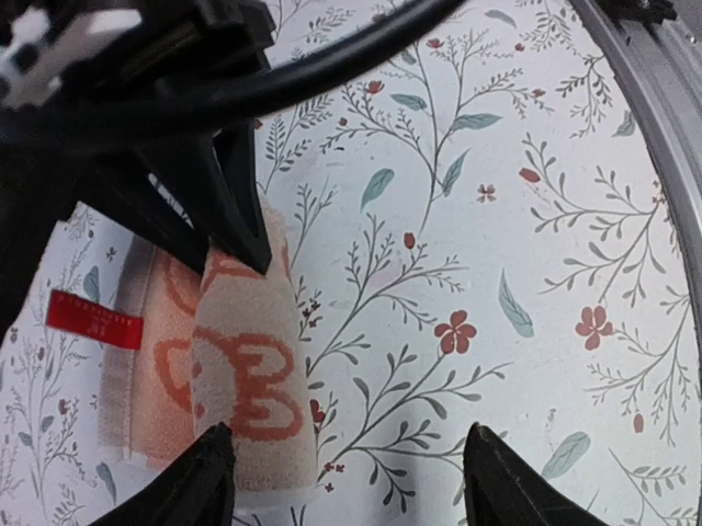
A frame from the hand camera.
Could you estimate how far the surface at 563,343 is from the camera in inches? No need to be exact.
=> I'd estimate 5 in.
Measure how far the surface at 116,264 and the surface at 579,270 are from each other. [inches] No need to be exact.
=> Somewhere around 11 in.
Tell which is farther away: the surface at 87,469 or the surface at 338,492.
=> The surface at 87,469 is farther.
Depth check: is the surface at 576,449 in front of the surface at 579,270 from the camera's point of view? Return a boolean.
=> true
